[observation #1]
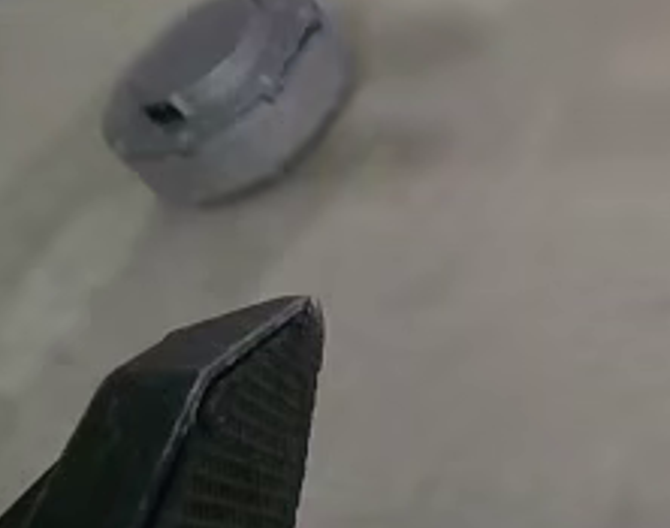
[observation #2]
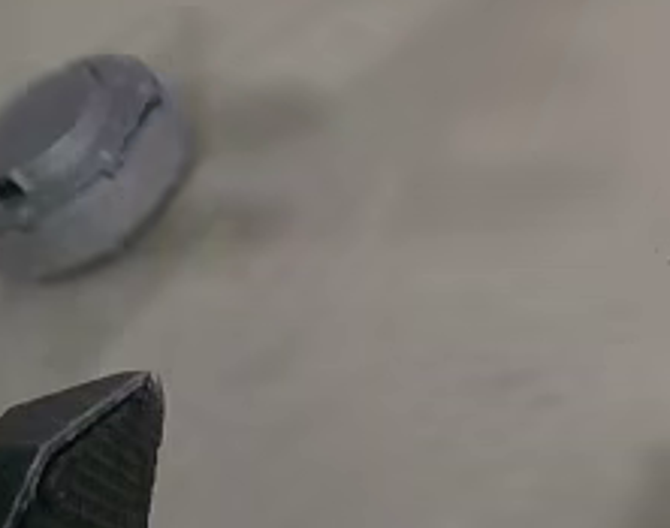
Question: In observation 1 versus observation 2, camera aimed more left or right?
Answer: Left.

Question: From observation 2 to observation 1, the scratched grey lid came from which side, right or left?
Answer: Left.

